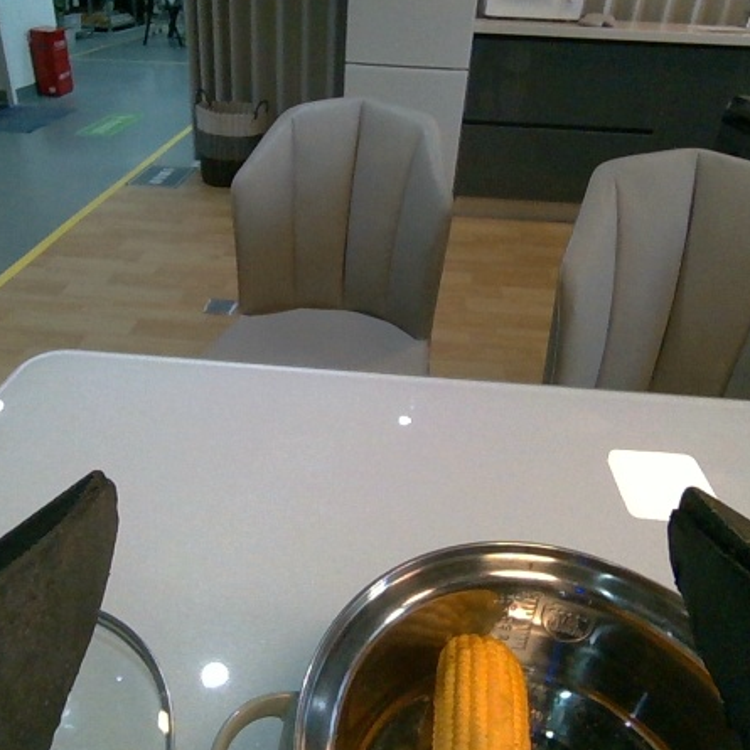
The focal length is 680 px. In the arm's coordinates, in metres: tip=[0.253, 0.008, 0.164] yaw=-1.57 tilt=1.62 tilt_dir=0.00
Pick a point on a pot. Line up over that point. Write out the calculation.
Pot: pixel (364, 654)
Where the gripper would land: below the picture
Offset right in the picture ≈ 0.015 m
Offset up in the picture ≈ 0.147 m
Picture right, in the arm's axes = (cos(yaw), sin(yaw)) = (cos(-1.57), sin(-1.57)) = (0.001, -1.000)
Picture up, in the arm's axes = (-sin(yaw), cos(yaw)) = (1.000, 0.001)
Move = offset right · picture right + offset up · picture up = 0.015 · (0.001, -1.000) + 0.147 · (1.000, 0.001) = (0.147, -0.015) m
New position = tip + move = (0.253, 0.008) + (0.147, -0.015) = (0.400, -0.007) m
Distance to move = √(0.147² + (-0.015)²) = 0.148 m
Already lined up (within 0.02 m)? 0.148 ≥ 0.02, so no
